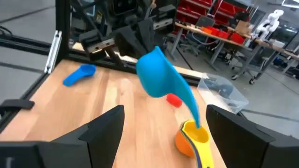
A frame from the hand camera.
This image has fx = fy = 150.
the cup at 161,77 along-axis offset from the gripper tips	77 millimetres.
